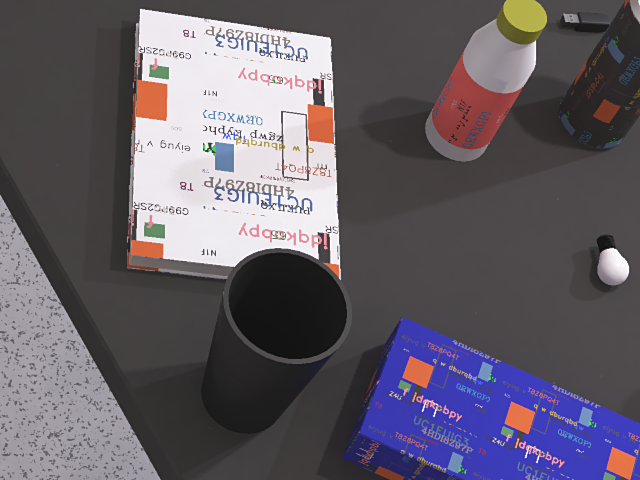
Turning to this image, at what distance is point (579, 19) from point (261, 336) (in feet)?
1.331

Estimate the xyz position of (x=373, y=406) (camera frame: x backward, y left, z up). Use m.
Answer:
(-1.020, -0.032, -0.100)

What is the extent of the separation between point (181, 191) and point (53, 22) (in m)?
0.164

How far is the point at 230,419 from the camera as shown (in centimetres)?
101.4

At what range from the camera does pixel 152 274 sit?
1071mm

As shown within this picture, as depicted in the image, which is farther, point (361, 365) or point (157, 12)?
point (157, 12)

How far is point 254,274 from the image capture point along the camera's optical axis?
97.8 cm

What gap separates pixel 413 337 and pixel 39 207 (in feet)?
0.823

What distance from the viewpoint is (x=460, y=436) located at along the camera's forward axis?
1026 mm

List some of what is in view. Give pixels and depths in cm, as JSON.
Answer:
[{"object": "book", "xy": [229, 146], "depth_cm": 112.0}, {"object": "cup", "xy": [278, 322], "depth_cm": 101.9}]

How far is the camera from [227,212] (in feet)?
3.581

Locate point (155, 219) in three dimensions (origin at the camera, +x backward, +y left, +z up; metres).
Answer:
(-1.074, 0.104, 0.013)

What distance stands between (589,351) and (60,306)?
0.801 m

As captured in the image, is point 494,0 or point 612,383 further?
point 494,0

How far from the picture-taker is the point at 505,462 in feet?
3.360

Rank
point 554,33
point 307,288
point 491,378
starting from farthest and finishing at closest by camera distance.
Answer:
point 554,33 → point 491,378 → point 307,288

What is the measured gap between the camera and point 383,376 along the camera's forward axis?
103.4 centimetres

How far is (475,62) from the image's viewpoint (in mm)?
1113
